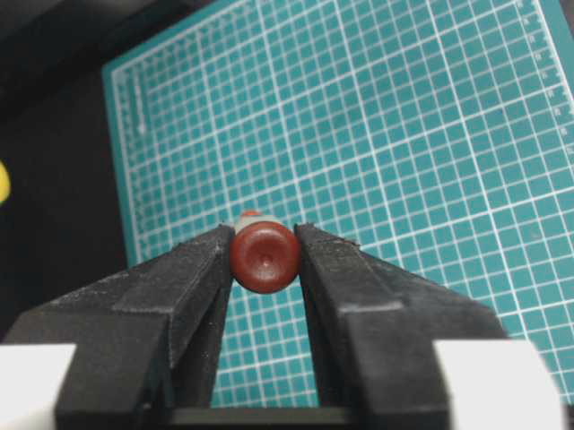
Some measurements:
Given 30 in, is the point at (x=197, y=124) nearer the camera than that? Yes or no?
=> yes
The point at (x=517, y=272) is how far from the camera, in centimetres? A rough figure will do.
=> about 29 cm
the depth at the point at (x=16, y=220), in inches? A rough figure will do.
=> about 19 in
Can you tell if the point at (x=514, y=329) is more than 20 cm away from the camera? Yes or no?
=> yes
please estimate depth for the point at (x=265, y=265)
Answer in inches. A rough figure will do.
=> about 6 in
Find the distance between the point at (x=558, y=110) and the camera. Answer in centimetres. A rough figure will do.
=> about 29 cm
